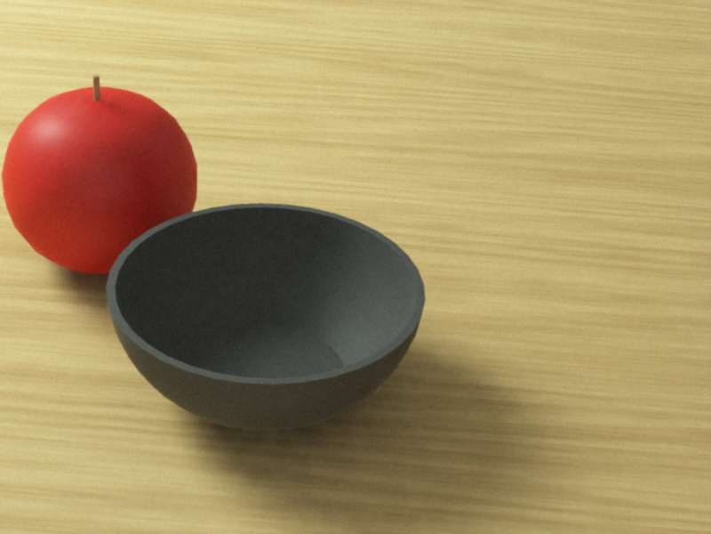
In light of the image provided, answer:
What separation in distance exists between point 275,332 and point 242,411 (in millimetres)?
79

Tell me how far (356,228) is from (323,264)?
21mm

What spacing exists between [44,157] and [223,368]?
102 mm

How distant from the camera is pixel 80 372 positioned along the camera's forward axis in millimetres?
498

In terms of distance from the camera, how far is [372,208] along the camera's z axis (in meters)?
0.605

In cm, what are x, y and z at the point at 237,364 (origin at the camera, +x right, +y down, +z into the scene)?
(-4.2, 3.5, 50.1)

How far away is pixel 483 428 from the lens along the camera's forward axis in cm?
48.5

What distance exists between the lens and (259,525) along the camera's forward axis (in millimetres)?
439

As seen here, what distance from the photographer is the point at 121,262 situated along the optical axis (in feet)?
1.583

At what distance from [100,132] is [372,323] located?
0.122m

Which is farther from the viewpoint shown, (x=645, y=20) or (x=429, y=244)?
(x=645, y=20)

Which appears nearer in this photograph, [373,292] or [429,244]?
[373,292]

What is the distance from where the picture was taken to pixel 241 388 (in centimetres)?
43.3

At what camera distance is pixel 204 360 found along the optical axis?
0.501 metres

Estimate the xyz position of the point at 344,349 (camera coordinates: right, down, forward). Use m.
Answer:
(-0.004, 0.030, 0.508)

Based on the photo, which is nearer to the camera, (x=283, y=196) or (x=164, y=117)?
(x=164, y=117)

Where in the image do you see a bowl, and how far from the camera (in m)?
(265, 312), 0.523 m

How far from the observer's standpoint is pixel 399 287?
49.7cm
